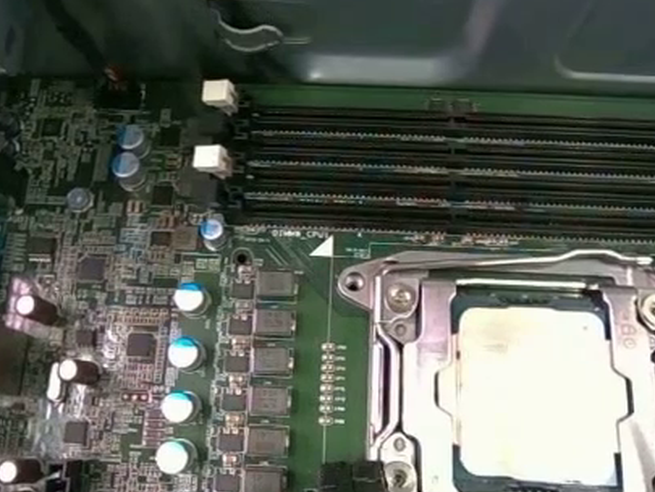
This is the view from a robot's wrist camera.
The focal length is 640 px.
[request] Can you tell how far the motherboard near (118, 329) is from the camera? Round it.
[reply] 18cm
[request] Can you tell how far the cpu near (544, 400) is from the camera? Round it.
[reply] 17cm
[request] Can you tell how far the point at (201, 324) is from the camera? Round it.
[reply] 18cm
[request] Can you tell how far the point at (468, 196) is from the camera? Round it.
[reply] 19cm
[request] Can you tell how far the point at (186, 20) is from the camera? Round it.
[reply] 17cm
[request] Can you tell how far the point at (333, 190) is from the camera? Round it.
[reply] 19cm
[request] Find the distance between the point at (185, 301) and the camera. Round it.
[reply] 17cm
